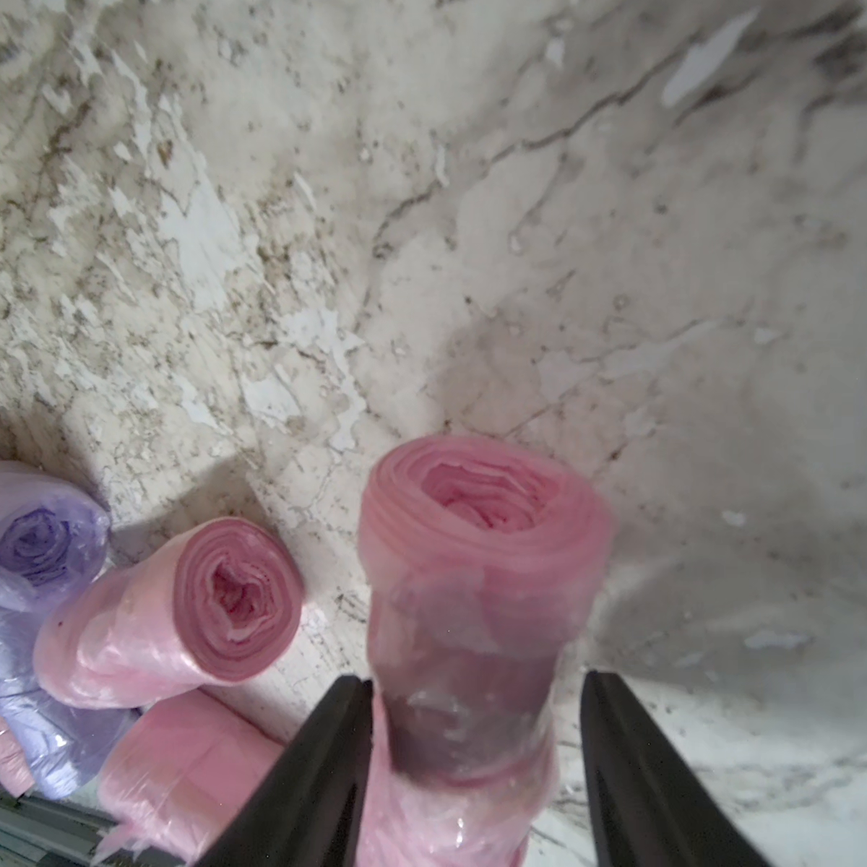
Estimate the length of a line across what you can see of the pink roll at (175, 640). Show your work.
True size ≈ 3.2 cm
Edges: (138, 564), (198, 685)
Apparent size = √((198 - 138)² + (685 - 564)²) = 135 px
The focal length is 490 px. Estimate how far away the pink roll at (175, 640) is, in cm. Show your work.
Distance = focal length · true size / apparent size = 490 · 3.2 / 135 = 11.6 cm
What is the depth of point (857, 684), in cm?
8.3
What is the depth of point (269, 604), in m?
0.127
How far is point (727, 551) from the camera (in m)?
0.084
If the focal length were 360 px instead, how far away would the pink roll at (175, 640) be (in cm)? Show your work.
Distance = focal length · true size / apparent size = 360 · 3.2 / 135 = 8.5 cm
